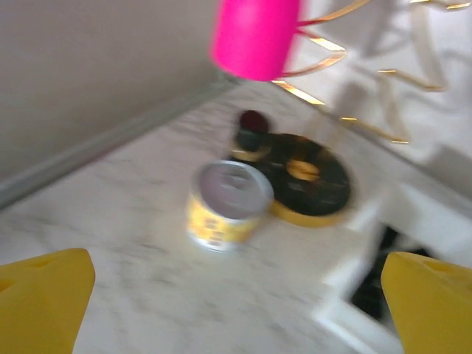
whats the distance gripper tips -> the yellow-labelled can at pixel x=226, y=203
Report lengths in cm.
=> 17.6cm
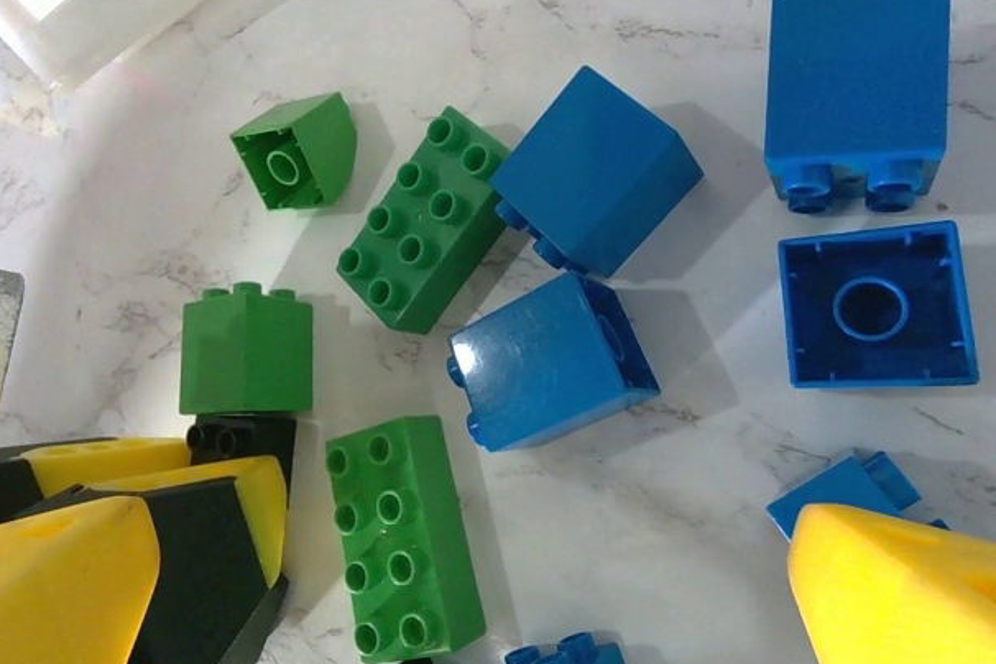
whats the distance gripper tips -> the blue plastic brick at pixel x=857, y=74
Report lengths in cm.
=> 11.6cm
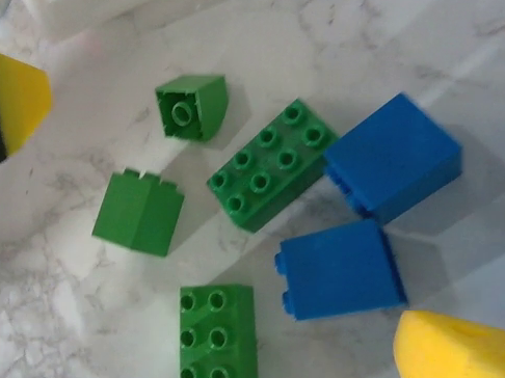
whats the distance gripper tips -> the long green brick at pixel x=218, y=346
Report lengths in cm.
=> 9.6cm
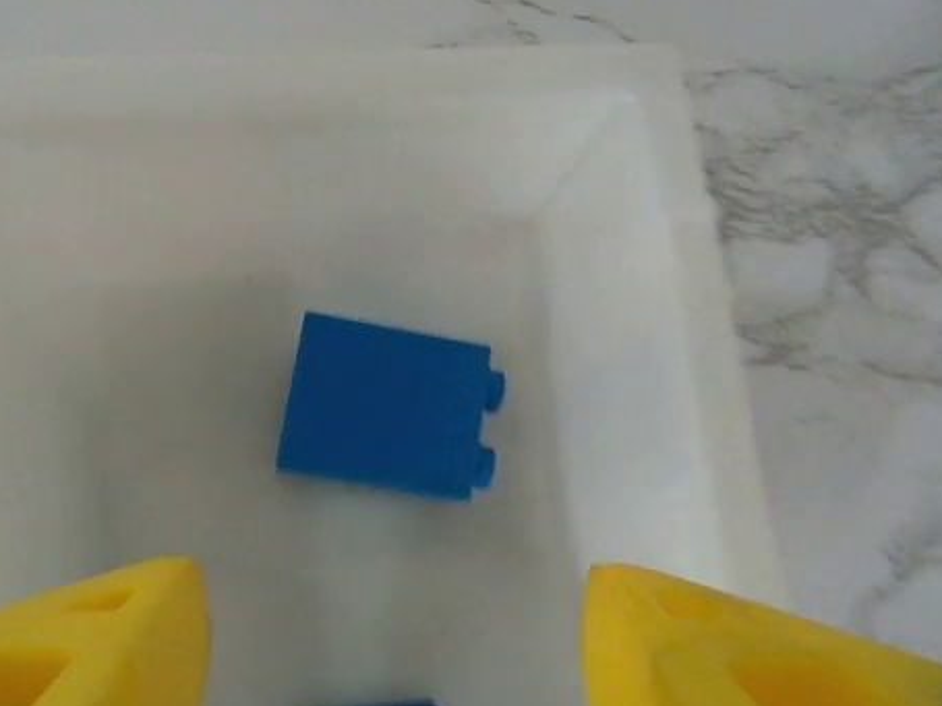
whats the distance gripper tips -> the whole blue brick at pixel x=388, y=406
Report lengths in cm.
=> 6.6cm
